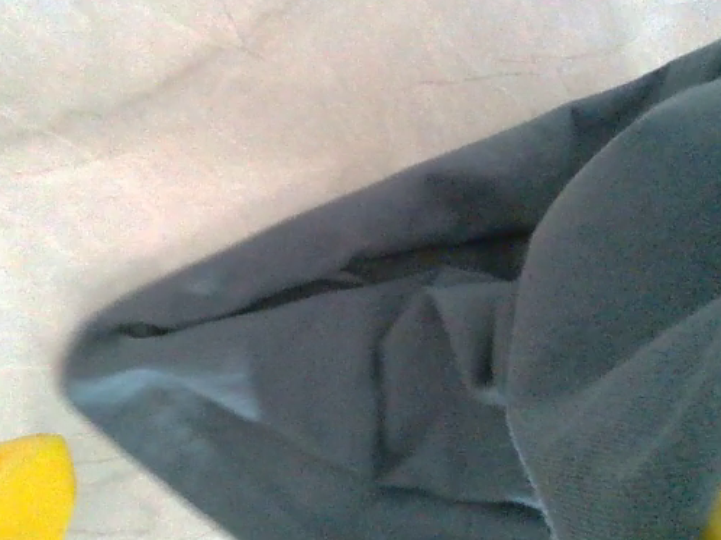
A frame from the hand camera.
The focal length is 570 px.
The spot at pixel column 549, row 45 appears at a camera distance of 0.271 m.
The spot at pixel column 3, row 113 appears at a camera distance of 0.180 m.
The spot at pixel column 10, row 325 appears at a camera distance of 0.179 m.
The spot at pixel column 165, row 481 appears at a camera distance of 0.197 m.
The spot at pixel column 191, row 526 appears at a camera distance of 0.200 m.
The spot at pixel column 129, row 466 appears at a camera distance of 0.192 m.
